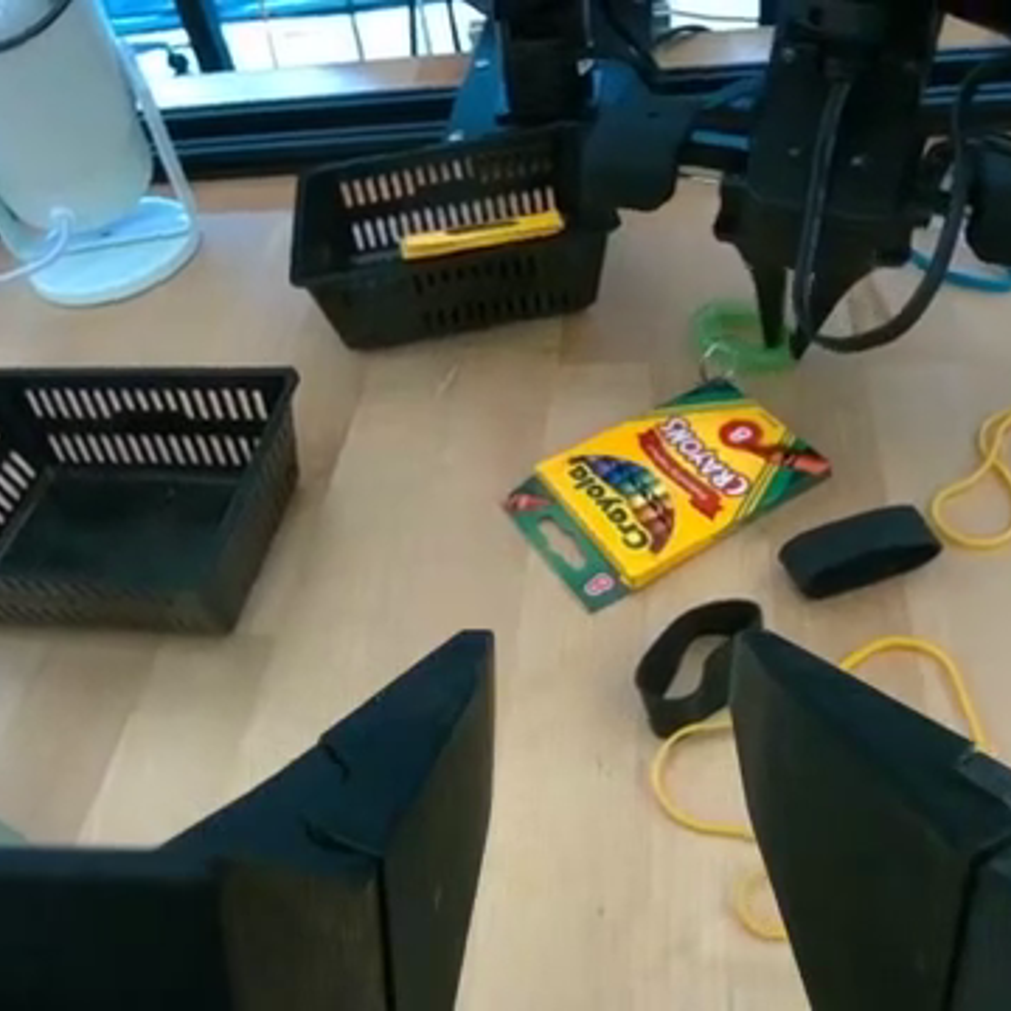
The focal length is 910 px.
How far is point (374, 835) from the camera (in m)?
0.060
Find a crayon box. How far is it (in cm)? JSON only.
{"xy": [666, 492], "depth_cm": 36.3}
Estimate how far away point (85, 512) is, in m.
0.410
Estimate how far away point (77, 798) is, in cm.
31.7
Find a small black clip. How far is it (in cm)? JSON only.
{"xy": [855, 549], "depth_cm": 32.5}
